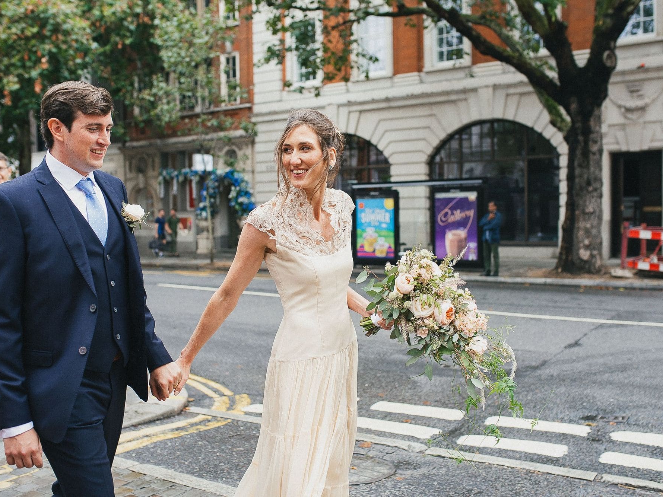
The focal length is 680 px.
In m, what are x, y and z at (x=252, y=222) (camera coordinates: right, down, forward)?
(-0.34, -0.11, 2.92)

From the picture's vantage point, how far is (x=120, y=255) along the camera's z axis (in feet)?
9.02

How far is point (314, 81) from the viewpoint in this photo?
85.9ft

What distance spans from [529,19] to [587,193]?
4.29 meters

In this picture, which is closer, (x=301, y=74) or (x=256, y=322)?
(x=256, y=322)

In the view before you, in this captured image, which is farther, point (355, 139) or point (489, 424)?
point (355, 139)

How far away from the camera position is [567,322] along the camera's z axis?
1002 cm

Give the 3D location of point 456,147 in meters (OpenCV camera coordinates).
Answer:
(4.16, -3.36, 22.76)

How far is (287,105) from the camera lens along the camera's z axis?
1050 inches

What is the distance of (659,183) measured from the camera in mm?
19594

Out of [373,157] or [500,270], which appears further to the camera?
[373,157]

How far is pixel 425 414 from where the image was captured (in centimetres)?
589

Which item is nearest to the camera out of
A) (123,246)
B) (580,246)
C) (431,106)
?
(123,246)

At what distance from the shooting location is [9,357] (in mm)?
2340

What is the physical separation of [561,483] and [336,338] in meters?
2.14

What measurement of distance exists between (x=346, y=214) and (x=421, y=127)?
2054 cm

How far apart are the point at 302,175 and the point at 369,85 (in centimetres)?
2217

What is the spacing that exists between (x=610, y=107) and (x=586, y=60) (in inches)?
81.1

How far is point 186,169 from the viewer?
29.1 metres

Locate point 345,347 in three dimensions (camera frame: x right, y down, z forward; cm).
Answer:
(6, 44, 304)

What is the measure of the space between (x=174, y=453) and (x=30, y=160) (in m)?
26.8

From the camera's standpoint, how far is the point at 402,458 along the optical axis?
189 inches

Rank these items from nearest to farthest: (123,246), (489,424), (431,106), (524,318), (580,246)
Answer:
(123,246), (489,424), (524,318), (580,246), (431,106)
